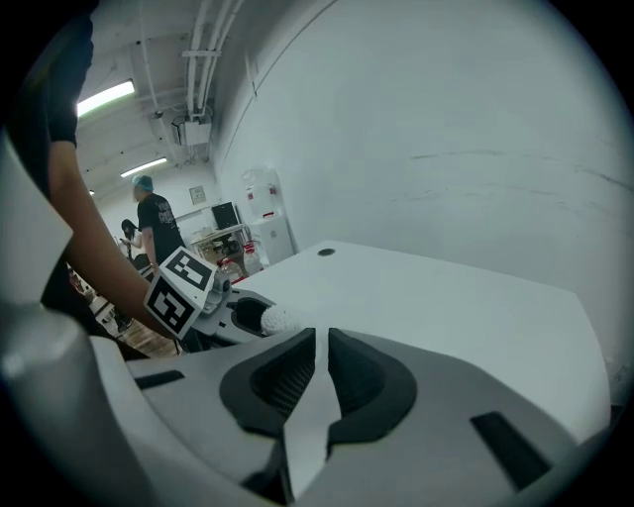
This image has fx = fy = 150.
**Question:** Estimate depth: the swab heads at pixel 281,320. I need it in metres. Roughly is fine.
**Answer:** About 0.18 m from the camera.

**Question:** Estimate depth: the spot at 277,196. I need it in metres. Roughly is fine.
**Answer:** About 1.31 m from the camera.

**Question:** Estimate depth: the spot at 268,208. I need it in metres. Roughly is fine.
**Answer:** About 1.30 m from the camera.

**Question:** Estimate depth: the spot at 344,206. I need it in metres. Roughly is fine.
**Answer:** About 0.82 m from the camera.

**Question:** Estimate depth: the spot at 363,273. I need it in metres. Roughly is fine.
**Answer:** About 0.40 m from the camera.

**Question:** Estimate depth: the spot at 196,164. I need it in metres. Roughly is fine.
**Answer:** About 3.42 m from the camera.

